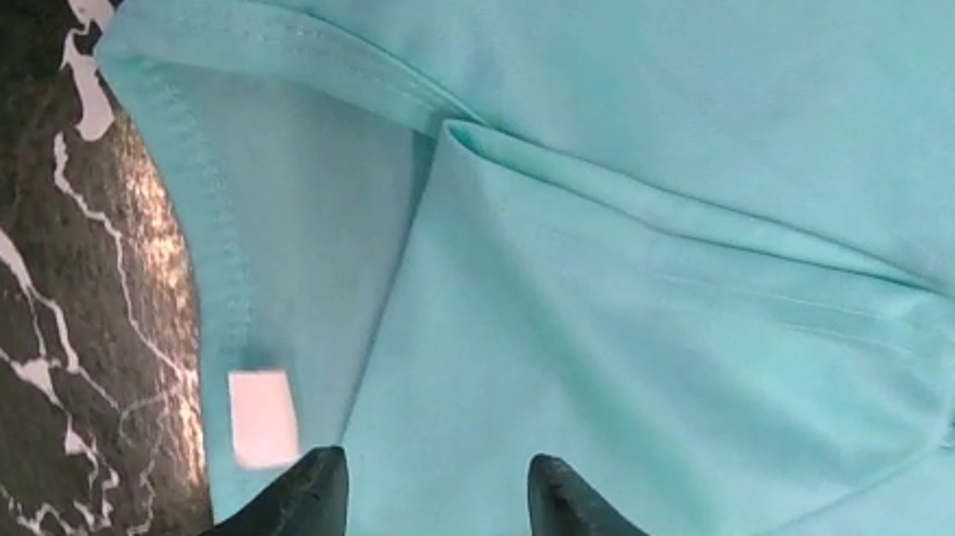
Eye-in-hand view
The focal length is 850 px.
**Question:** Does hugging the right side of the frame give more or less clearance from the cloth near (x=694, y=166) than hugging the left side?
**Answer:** less

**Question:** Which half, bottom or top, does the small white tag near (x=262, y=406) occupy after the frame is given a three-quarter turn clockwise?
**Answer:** bottom

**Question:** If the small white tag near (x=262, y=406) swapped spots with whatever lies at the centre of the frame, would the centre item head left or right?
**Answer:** left

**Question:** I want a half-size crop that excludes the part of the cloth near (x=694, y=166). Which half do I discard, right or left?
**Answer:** right

